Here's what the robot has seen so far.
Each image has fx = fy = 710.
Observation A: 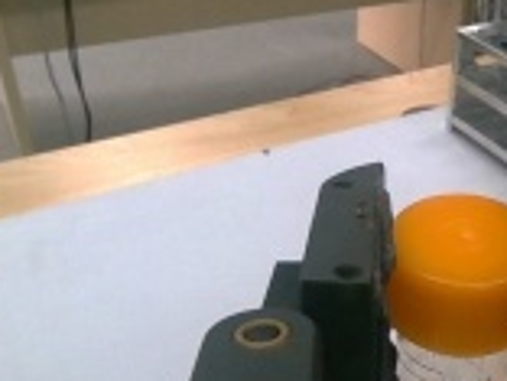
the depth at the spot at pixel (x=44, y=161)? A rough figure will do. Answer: Depth: 20 inches.
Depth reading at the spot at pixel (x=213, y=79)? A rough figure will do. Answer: Roughly 91 inches.
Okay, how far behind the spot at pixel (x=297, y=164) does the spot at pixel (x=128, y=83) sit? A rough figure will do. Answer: by 73 inches
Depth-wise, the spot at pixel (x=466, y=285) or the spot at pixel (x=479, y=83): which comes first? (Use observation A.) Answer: The spot at pixel (x=466, y=285) is nearer the lens.
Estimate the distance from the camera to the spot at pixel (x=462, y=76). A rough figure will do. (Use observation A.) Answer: It's about 18 inches away.
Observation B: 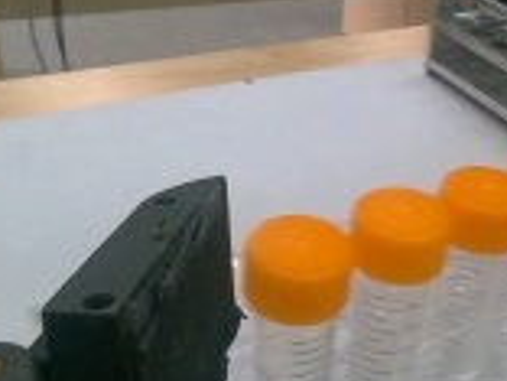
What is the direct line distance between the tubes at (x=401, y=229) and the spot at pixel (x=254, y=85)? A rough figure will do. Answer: About 14 inches, straight-line.
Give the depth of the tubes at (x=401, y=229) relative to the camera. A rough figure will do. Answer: I'd say 5 inches.
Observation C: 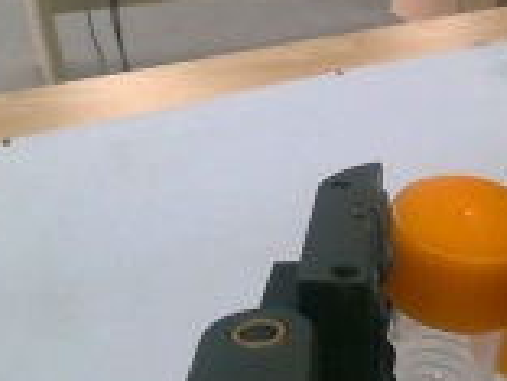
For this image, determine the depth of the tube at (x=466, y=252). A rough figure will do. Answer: Roughly 4 inches from the viewpoint.
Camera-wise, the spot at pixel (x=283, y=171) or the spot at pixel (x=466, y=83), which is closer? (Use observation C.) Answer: Closer: the spot at pixel (x=283, y=171)
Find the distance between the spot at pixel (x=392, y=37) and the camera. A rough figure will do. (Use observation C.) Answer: Looks like 22 inches.
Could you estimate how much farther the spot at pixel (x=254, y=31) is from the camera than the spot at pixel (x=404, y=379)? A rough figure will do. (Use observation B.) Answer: It's 95 inches farther away.
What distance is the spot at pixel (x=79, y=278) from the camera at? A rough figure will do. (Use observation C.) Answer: Its depth is about 12 inches.
